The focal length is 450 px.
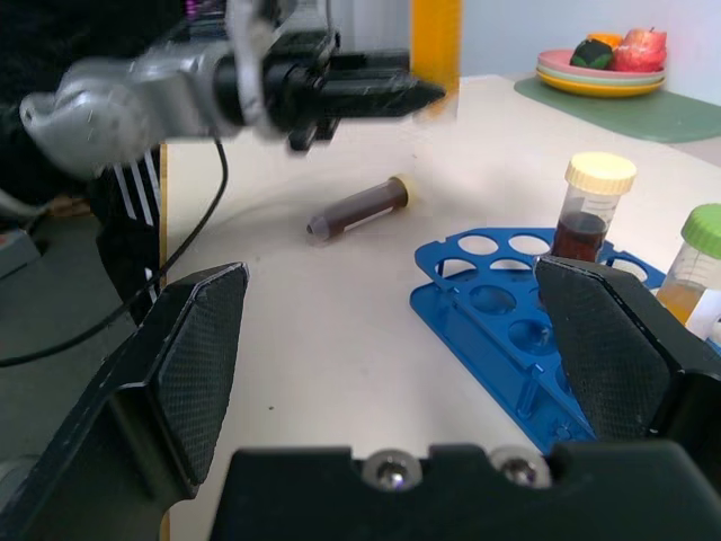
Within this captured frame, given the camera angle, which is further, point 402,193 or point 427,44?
point 402,193

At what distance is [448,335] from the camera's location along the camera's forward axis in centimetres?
28.5

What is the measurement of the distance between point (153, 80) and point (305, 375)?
198 millimetres

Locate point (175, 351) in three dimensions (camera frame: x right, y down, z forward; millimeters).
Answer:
(-28, 12, 65)

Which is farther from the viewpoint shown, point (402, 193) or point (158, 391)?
point (402, 193)

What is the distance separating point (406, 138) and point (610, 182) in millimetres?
381

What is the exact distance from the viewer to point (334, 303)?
0.33 meters

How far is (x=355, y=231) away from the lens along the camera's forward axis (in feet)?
1.31

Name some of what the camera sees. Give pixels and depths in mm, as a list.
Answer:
- dark brown tube (357, 207): 391 mm

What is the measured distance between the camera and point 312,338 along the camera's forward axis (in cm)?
30.0

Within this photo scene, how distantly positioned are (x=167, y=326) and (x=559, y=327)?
0.247ft

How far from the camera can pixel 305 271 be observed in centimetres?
35.7

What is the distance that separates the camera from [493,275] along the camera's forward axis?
284mm

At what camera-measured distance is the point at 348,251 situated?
376 mm

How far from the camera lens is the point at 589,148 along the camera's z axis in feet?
1.81

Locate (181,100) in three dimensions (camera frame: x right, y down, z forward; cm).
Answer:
(-10.9, -10.2, 26.5)

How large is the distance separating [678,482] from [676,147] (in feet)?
2.11

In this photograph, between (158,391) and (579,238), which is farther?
(579,238)
